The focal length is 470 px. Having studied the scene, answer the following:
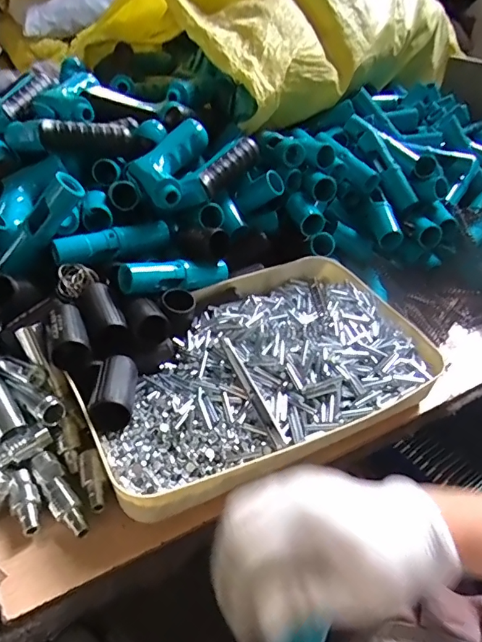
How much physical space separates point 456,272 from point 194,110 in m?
0.41

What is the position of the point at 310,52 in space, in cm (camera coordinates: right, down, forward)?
(9.3, -35.9, 64.7)

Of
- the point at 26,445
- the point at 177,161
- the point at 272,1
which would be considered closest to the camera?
the point at 26,445

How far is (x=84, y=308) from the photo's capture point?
443 mm

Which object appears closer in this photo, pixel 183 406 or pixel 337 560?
pixel 337 560

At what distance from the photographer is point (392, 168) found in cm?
63.5

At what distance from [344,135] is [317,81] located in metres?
0.08

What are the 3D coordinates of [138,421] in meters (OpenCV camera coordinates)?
(-0.086, 0.084, 0.391)

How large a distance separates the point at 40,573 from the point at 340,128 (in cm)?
66.8

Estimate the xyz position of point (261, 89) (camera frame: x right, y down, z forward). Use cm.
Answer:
(2.5, -28.0, 58.7)

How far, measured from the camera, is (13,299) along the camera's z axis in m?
0.43

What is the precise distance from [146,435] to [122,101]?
0.45 meters

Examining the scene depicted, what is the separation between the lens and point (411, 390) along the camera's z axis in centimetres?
41.2

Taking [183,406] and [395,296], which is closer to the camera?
[183,406]

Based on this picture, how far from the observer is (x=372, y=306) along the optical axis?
489 millimetres

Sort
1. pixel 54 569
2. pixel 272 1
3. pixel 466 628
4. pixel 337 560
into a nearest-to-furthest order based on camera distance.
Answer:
1. pixel 337 560
2. pixel 54 569
3. pixel 466 628
4. pixel 272 1

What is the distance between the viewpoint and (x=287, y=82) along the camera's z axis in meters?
0.62

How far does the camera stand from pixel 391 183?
63.1 centimetres

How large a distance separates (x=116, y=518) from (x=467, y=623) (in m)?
0.34

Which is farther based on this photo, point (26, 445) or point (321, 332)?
point (321, 332)

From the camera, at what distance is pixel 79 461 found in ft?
1.27

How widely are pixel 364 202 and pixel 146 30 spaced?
529mm

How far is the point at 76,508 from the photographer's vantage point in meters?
0.35
